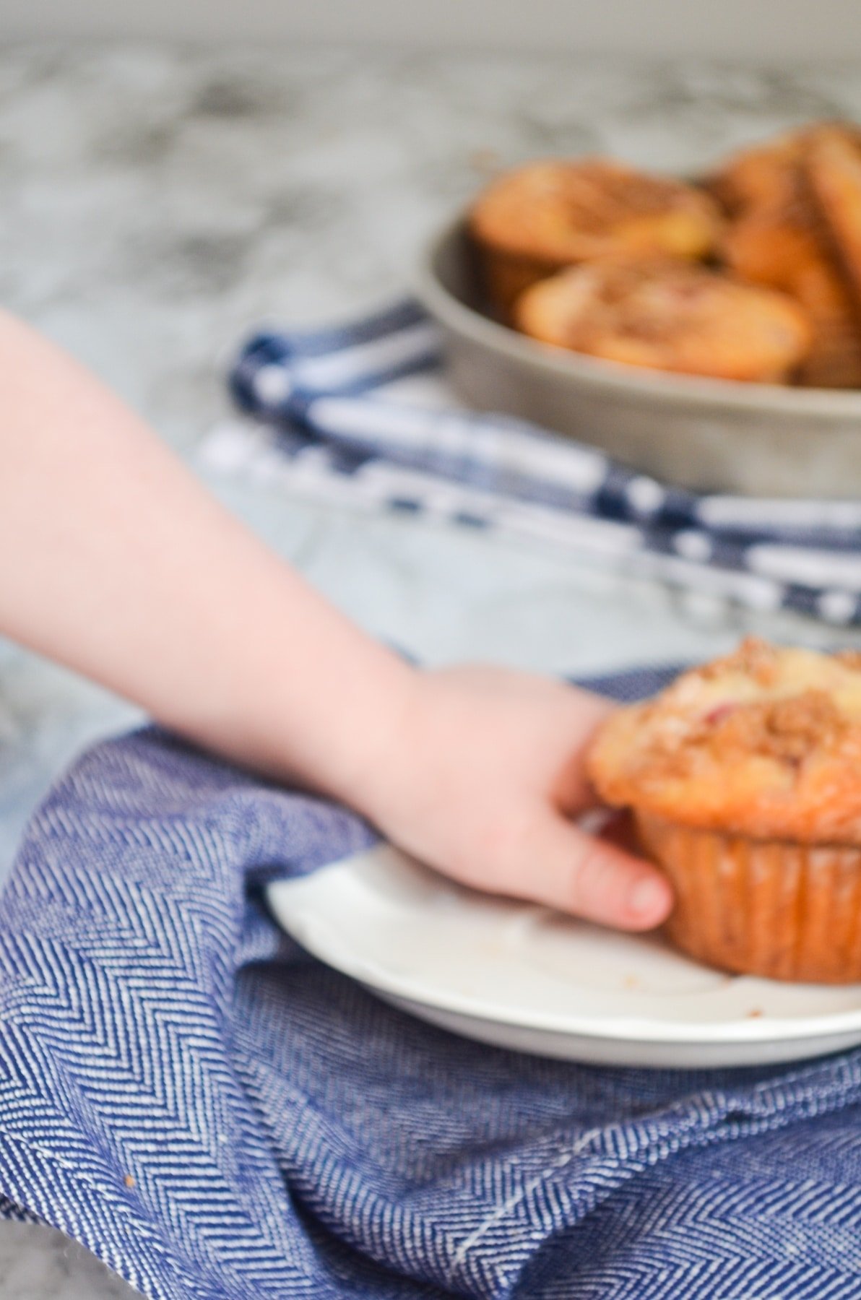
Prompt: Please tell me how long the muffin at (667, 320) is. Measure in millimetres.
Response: 73 mm.

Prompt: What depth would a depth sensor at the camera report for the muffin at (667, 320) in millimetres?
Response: 556 mm.

